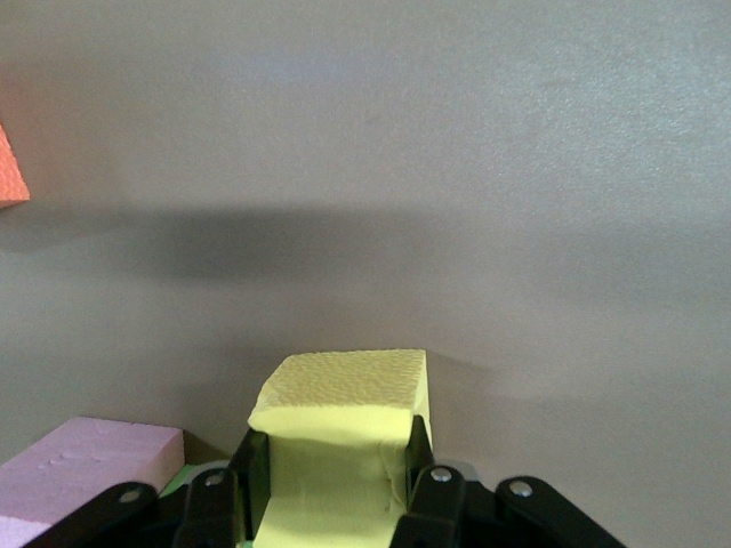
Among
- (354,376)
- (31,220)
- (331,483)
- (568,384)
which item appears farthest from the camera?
(31,220)

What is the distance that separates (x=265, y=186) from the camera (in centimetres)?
18.2

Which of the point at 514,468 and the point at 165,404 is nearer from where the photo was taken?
the point at 514,468

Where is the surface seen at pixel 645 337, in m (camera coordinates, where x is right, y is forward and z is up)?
(0.108, 0.170, -0.024)

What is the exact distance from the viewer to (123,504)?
0.103m

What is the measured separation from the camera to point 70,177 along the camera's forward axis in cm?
19.5

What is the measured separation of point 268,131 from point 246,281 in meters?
0.063

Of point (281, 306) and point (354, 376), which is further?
point (281, 306)

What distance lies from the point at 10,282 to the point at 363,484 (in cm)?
19.8

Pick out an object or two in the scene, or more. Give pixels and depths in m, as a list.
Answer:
- yellow block (342, 393): 0.143 m

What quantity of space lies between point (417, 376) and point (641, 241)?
0.319 feet

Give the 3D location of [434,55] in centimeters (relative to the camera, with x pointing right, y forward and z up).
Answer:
(2.4, 16.1, 8.1)

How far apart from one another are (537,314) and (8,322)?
0.249m

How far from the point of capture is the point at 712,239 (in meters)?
0.159

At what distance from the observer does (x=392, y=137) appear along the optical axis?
0.170 meters

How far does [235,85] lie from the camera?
0.175m

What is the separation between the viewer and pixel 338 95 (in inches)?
6.69

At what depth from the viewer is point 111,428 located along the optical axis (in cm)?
21.5
